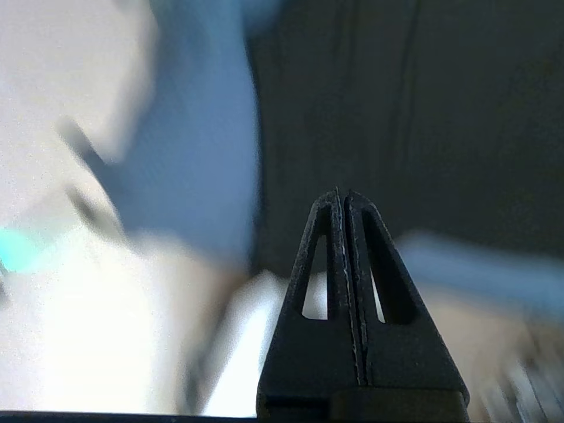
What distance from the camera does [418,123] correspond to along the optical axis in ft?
1.340

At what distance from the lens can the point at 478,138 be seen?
42.2 cm

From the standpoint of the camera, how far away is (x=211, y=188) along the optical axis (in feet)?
1.296

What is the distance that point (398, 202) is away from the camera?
0.422 m

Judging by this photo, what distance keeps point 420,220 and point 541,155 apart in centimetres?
17.3

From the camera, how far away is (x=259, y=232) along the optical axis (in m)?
0.416

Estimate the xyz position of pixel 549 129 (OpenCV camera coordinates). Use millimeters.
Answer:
(320, -98, 435)

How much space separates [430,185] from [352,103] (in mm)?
128

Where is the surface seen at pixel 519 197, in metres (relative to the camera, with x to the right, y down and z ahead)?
(0.285, -0.017, 0.439)

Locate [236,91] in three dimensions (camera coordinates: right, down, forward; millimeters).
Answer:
(-42, -114, 369)

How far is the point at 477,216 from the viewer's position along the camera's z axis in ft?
1.427

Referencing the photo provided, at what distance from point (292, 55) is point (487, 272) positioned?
0.355 metres

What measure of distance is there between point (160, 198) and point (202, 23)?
0.173m

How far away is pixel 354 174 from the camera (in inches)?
16.03

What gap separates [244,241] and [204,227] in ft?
0.149

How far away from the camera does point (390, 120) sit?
1.323 feet

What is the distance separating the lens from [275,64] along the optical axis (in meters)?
0.374

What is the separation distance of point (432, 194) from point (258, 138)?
20.4cm
